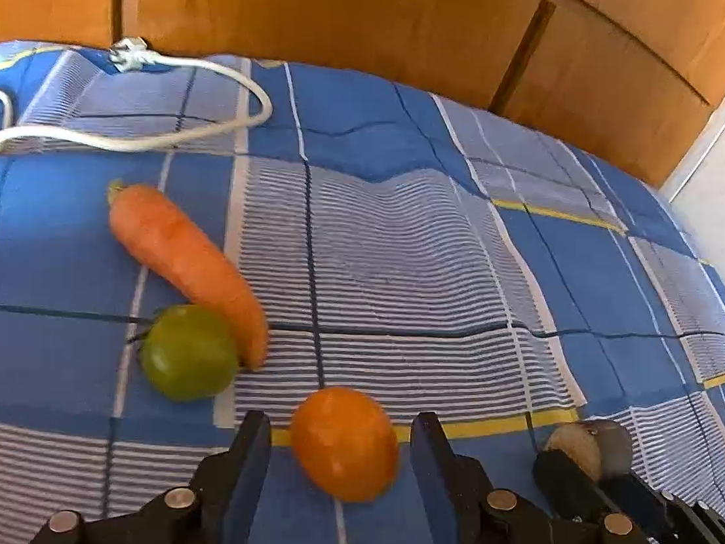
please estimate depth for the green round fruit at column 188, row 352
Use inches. 4.9 inches
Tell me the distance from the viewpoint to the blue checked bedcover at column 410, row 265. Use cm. 20.1 centimeters
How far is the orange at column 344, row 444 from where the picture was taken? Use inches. 4.6 inches
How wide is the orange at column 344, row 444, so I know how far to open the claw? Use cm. 3.2 centimeters
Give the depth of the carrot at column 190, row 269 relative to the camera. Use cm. 14.8 centimeters
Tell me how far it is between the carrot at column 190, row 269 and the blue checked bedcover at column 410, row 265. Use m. 0.107 meters
